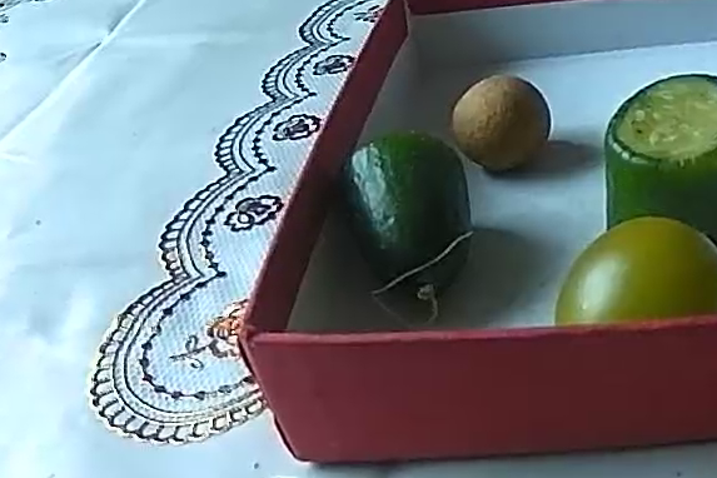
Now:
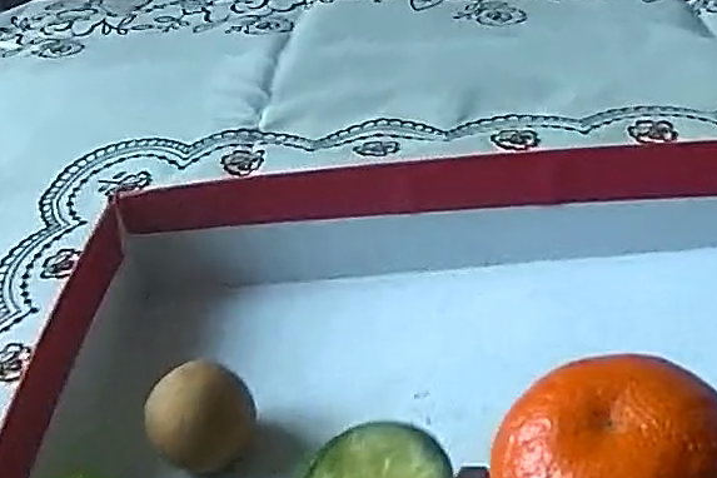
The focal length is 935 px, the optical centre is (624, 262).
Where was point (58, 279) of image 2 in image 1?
[332, 72]
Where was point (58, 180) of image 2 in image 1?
[313, 16]
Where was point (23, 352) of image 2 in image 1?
[308, 118]
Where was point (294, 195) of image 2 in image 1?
out of view
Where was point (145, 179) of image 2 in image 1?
hidden
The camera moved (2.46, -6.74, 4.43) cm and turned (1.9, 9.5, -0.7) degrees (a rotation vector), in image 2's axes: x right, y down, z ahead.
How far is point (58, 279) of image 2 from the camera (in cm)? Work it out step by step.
Match in image 1: (332, 72)
Lens distortion: too large to triangulate
Depth by eye ≈ 26.9 cm
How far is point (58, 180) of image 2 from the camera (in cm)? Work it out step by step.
Match in image 1: (313, 16)
Lens distortion: too large to triangulate
Depth by eye ≈ 31.9 cm
